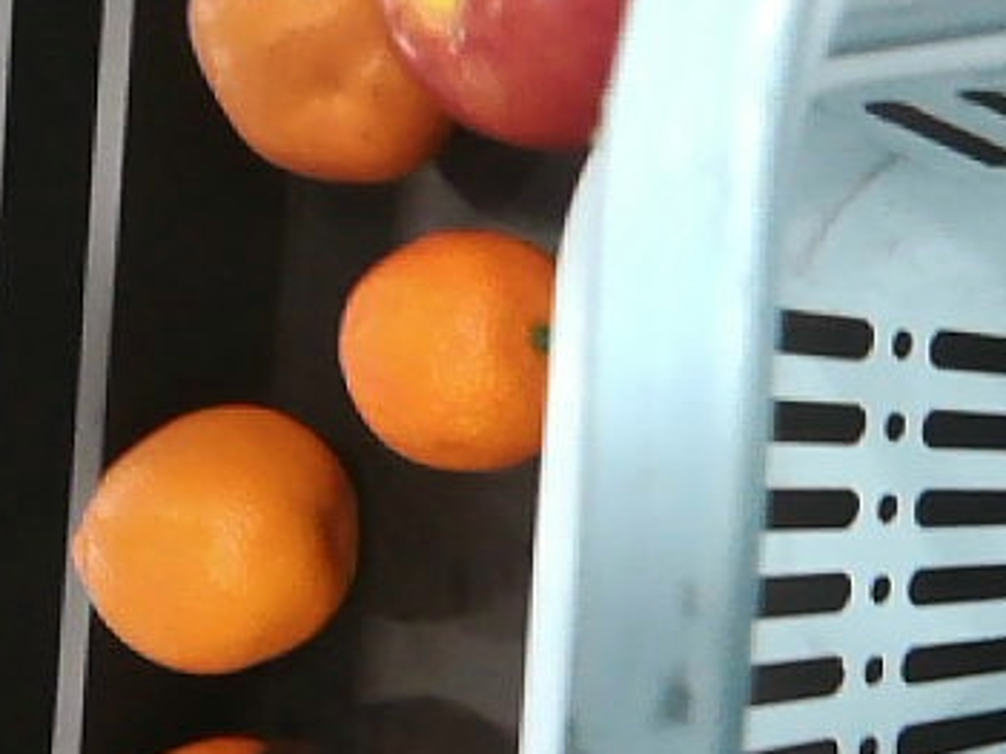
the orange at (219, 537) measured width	0.092 m
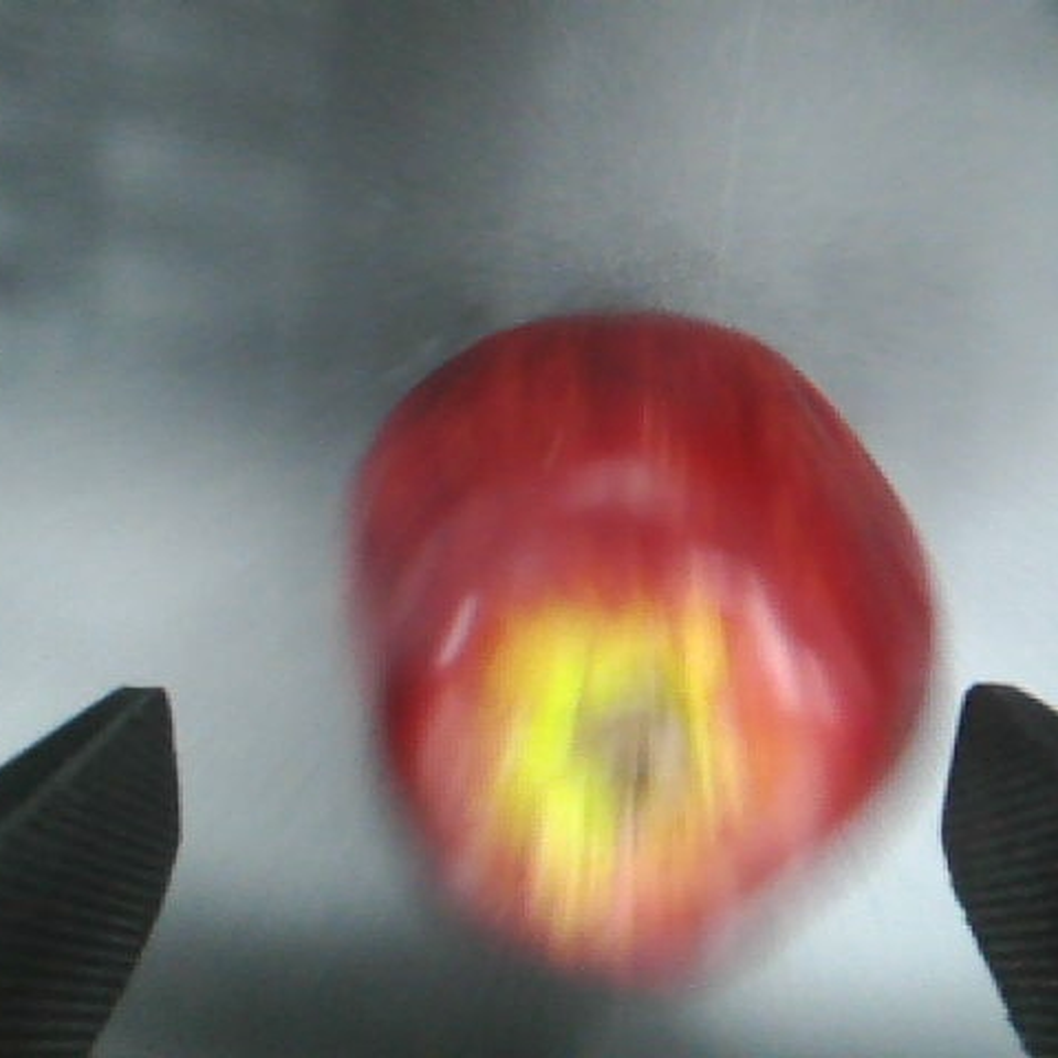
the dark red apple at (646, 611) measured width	0.074 m
